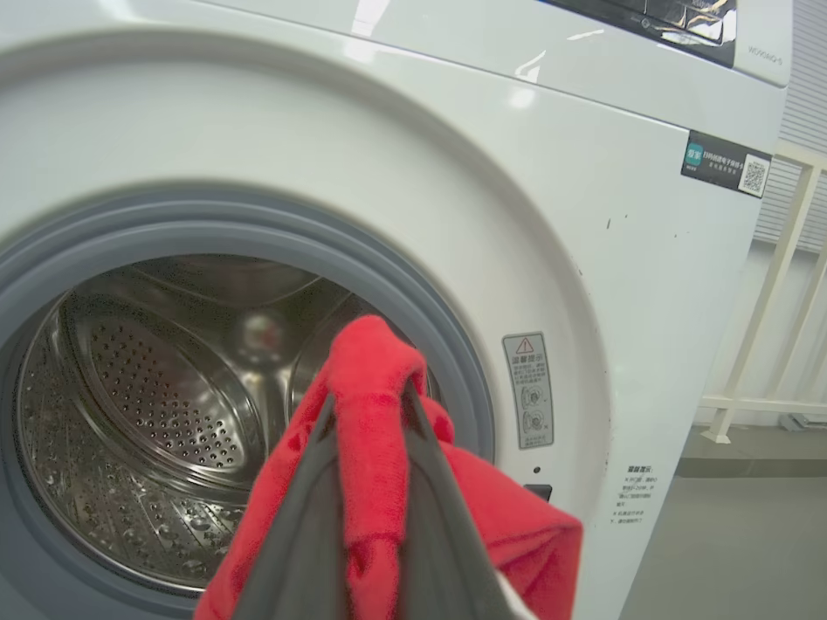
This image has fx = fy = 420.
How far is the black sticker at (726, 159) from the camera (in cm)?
25.2
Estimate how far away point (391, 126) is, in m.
0.20
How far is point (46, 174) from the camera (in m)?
0.18
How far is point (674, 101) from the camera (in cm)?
22.4
